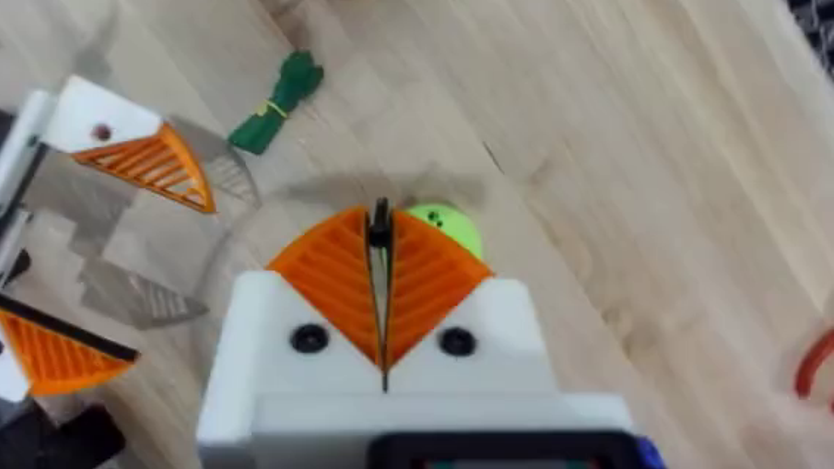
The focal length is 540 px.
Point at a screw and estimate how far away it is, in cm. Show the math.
Pixel: (309, 337)
Edges: (290, 338), (328, 338)
Size in pixels = 328 − 290 = 38 px
Physical size ≈ 1.0 cm
Distance = focal length × physical size ÷ size in pixels = 540 × 1.0 ÷ 38 = 14.2 cm
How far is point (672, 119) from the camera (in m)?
0.509
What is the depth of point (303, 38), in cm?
46.9
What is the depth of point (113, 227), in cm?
46.1
